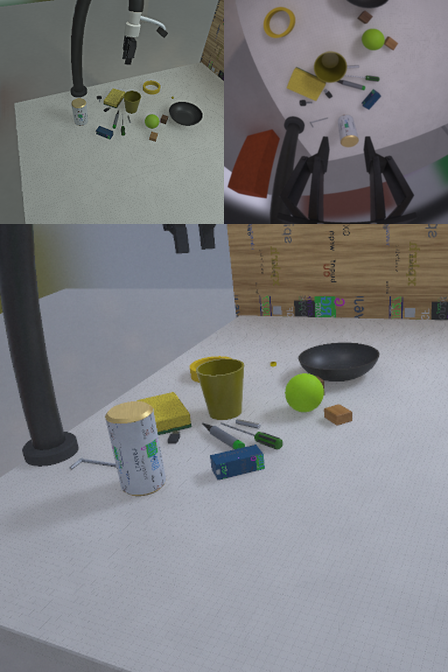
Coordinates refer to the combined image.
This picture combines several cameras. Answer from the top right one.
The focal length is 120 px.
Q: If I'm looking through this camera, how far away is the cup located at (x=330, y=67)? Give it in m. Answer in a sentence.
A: I'd estimate 0.374 m.
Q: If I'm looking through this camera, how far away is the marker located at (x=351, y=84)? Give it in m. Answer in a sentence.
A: I'd estimate 0.403 m.
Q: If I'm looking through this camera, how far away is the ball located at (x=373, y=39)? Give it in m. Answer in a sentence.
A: I'd estimate 0.271 m.
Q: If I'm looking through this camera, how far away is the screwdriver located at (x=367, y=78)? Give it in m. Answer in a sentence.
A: I'd estimate 0.389 m.
